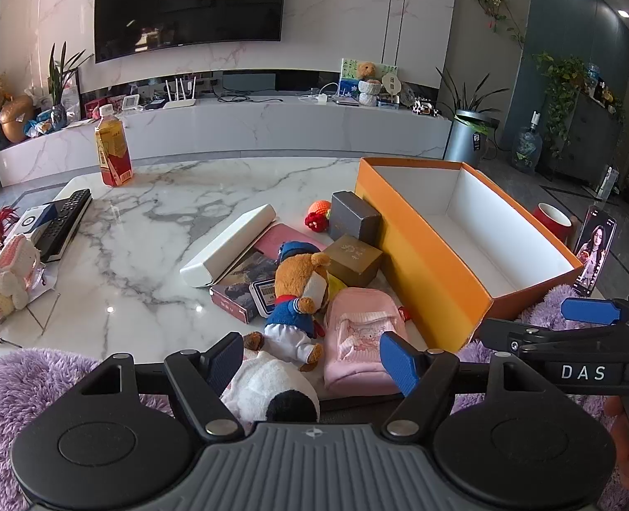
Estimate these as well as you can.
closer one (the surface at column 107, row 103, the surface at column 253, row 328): the surface at column 253, row 328
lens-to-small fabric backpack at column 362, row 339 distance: 0.28 metres
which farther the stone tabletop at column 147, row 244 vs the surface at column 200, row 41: the surface at column 200, row 41
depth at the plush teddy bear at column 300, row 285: 0.30 metres
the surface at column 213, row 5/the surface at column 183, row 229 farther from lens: the surface at column 213, row 5
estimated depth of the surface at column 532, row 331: 0.17 metres
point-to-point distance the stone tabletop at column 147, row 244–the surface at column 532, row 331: 0.47 metres
